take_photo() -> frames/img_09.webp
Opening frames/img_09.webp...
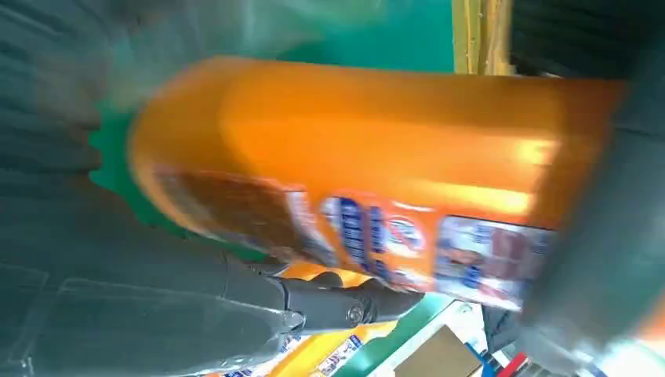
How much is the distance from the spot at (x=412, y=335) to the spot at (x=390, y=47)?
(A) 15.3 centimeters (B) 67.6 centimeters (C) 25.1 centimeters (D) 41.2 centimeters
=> B
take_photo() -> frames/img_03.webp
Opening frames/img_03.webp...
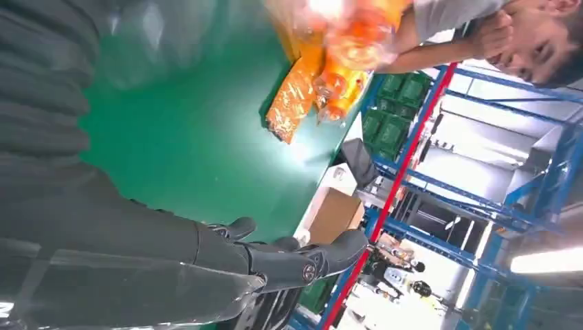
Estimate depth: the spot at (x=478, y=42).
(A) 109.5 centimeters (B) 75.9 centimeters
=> B
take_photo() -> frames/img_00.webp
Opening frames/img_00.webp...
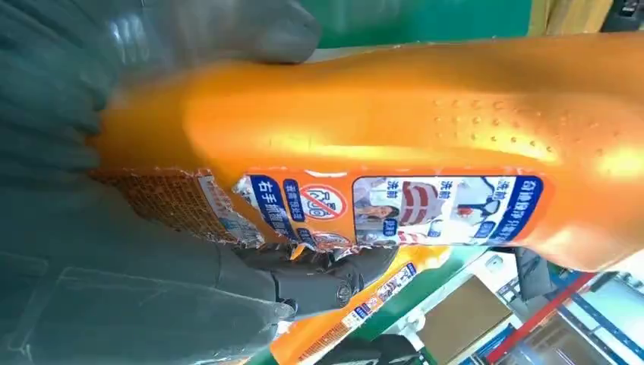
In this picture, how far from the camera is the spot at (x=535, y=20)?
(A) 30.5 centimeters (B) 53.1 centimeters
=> A
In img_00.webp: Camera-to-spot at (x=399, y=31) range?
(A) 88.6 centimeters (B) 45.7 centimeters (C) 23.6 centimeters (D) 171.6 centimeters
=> C
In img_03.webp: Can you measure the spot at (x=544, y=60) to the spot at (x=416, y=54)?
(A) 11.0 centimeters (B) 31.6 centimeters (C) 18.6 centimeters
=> B
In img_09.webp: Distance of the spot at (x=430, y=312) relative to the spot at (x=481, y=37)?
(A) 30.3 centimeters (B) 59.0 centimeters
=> B
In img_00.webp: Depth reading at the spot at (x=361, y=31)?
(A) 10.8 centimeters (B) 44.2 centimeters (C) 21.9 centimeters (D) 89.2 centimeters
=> C
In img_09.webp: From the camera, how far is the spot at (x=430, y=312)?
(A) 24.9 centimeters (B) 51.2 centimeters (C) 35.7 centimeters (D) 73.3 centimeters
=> D
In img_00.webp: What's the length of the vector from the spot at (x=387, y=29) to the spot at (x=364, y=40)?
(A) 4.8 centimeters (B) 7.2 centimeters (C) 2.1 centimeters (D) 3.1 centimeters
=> C
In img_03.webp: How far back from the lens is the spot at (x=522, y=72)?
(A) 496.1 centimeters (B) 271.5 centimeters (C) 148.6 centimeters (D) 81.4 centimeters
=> D
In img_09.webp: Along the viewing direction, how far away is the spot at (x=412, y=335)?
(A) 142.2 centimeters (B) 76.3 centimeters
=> B
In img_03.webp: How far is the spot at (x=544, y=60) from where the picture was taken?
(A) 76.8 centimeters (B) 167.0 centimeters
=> A
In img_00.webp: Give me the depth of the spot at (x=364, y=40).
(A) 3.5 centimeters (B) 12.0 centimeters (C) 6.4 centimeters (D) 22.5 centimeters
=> D
